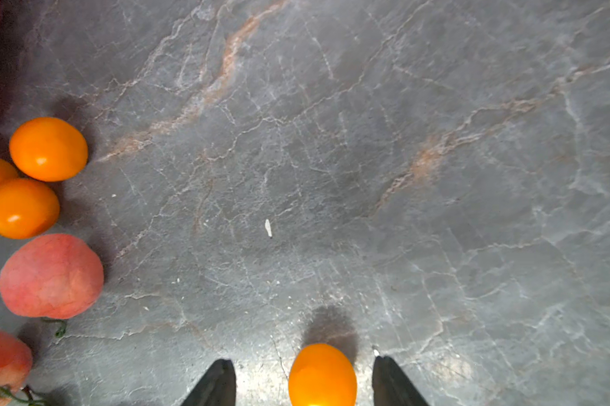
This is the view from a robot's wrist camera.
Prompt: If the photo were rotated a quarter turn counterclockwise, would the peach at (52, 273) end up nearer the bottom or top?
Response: Bottom

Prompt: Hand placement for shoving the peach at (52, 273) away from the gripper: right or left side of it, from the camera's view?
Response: Right

